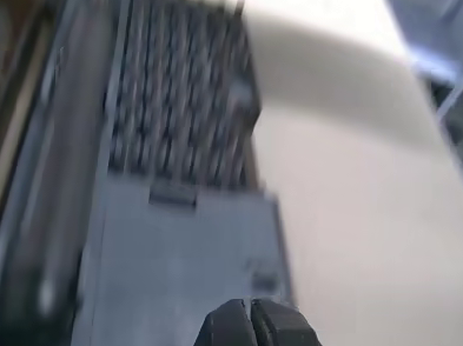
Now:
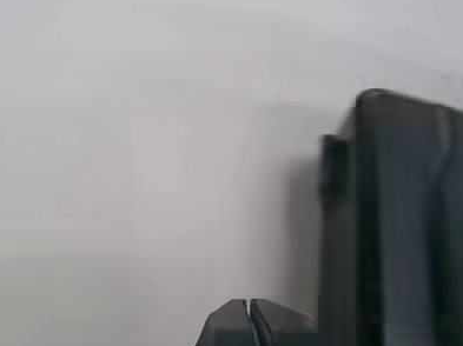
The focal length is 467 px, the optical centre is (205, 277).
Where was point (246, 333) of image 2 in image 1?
on the gripper
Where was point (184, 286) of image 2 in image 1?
out of view
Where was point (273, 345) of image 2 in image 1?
on the gripper
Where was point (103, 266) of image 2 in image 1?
out of view
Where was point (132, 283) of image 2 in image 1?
out of view
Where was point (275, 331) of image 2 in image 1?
on the gripper
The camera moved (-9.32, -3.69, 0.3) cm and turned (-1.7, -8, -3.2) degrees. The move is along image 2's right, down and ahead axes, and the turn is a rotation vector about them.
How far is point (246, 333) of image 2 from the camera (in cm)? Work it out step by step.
Same point in image 1: it moves with the camera, so can't triangulate
Estimated depth: about 7.5 cm
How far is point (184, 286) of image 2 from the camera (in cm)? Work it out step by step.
Same point in image 1: out of view, so can't triangulate
Estimated depth: about 12.5 cm
